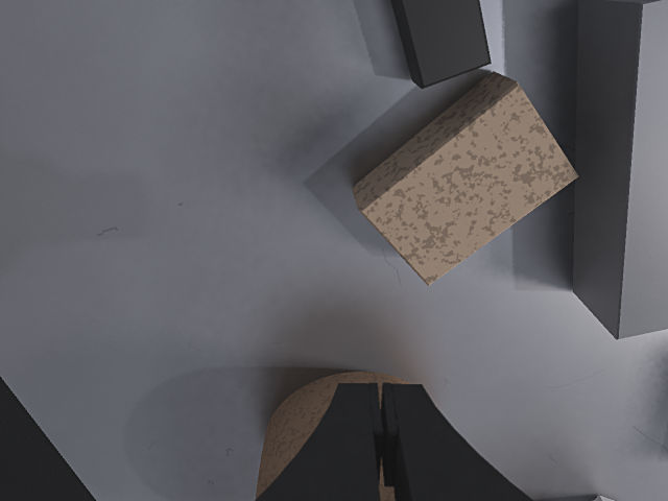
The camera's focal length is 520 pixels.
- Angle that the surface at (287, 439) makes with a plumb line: 3°
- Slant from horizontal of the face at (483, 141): 0°
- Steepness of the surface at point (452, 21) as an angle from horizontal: 0°
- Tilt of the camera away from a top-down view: 28°
